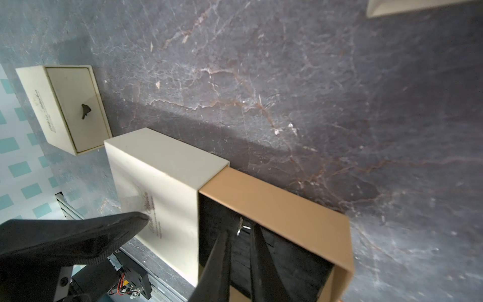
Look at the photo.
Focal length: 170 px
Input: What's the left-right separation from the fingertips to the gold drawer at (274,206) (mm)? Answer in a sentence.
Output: The lateral move that lines the hand up with the gold drawer at (274,206) is 19 mm to the right.
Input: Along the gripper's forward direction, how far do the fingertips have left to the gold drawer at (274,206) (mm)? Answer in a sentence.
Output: For the fingertips to be even with the gold drawer at (274,206), the arm must advance 5 mm.
